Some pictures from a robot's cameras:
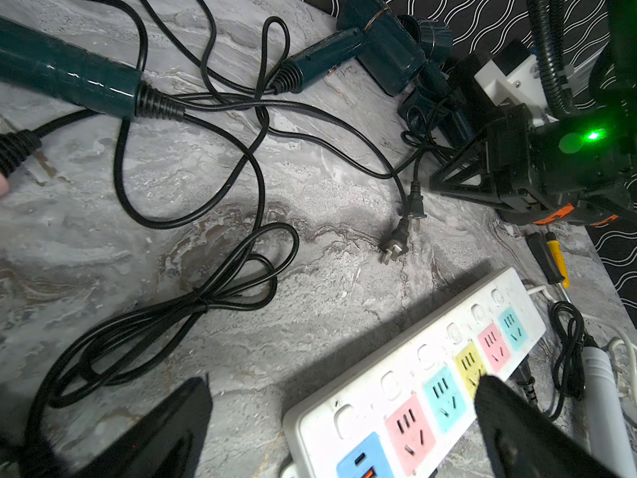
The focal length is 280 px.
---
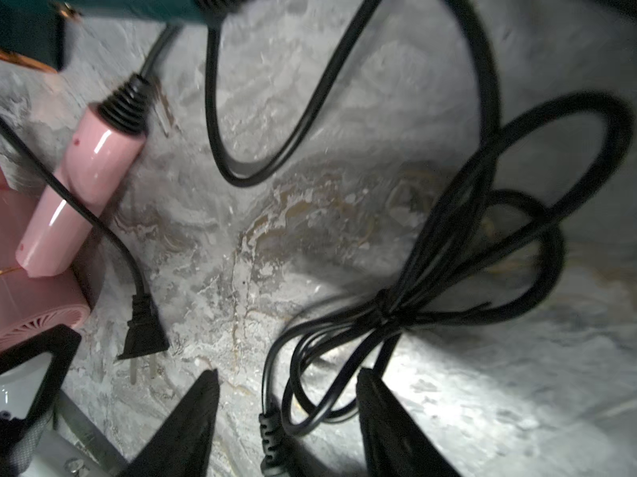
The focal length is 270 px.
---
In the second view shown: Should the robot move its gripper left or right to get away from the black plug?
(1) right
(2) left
(1) right
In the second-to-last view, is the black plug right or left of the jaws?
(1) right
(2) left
(1) right
